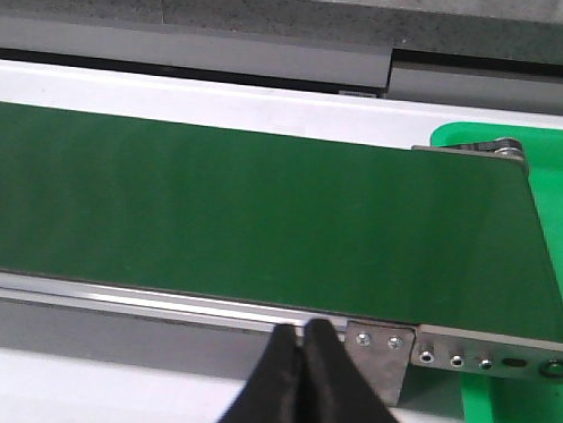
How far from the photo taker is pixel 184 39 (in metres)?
0.551

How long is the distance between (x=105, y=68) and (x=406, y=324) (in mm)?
453

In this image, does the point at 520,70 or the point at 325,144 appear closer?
the point at 325,144

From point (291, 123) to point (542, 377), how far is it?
0.323 metres

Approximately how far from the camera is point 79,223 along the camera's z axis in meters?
0.316

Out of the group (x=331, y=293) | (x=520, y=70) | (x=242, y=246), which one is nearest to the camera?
(x=331, y=293)

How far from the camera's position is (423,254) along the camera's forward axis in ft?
0.998

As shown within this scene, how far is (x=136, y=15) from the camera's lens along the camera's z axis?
0.537 metres

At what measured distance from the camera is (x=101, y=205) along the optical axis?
1.078 feet

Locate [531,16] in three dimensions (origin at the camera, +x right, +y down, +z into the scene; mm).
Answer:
(220, -171, 488)

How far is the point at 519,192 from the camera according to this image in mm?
346

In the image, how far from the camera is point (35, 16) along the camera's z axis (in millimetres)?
564

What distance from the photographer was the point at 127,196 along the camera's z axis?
335 mm

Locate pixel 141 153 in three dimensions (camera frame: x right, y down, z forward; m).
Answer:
(-0.091, -0.038, 0.367)

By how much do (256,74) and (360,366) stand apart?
36.0 cm

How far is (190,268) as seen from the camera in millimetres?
294

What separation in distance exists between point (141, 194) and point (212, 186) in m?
0.042

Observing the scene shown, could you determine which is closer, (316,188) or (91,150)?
(316,188)

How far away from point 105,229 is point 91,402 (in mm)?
94

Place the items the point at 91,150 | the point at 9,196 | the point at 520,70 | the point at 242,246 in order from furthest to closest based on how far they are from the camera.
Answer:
the point at 520,70
the point at 91,150
the point at 9,196
the point at 242,246

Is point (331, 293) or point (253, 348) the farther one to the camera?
point (253, 348)

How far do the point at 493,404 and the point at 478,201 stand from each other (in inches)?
4.63

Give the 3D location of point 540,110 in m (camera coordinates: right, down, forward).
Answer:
(0.256, -0.100, 0.547)
